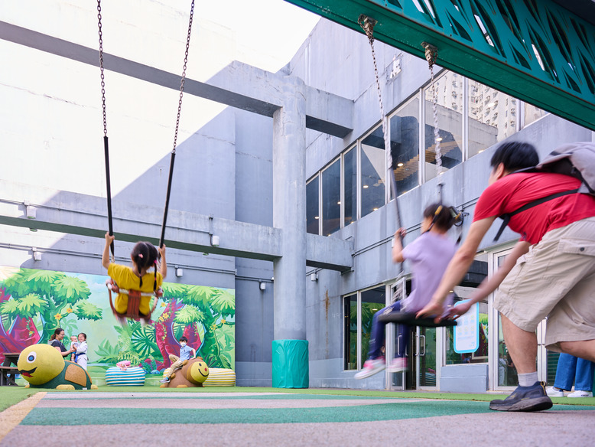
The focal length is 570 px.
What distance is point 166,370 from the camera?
46.6 feet

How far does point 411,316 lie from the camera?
13.4ft

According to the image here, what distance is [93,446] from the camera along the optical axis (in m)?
1.59

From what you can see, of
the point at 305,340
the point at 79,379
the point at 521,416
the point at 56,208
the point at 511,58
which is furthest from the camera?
the point at 305,340

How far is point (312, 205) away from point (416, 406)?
15.5 metres

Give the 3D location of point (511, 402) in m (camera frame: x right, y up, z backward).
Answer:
(1.16, -0.98, -3.12)

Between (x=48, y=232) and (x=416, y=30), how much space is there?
1349 cm

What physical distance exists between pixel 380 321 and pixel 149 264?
258cm

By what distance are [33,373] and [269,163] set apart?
1329cm

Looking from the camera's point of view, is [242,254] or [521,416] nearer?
[521,416]

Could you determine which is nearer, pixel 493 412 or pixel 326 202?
pixel 493 412

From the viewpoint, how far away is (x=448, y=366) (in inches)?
445

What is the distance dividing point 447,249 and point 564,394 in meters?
4.32

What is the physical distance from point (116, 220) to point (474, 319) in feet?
25.5

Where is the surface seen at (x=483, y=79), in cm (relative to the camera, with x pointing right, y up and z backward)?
(173, 133, -533)

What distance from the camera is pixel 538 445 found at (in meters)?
1.70

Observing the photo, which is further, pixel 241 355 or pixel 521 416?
pixel 241 355

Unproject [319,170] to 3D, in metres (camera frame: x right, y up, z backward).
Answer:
(0.71, 1.74, -18.73)

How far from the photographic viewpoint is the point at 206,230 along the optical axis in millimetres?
13633

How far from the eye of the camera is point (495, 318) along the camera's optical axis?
10.1 m

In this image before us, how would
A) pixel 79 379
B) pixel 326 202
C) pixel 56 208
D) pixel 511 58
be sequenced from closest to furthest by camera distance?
pixel 511 58, pixel 79 379, pixel 56 208, pixel 326 202

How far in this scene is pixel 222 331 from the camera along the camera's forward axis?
59.1ft

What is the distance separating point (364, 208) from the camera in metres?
15.6
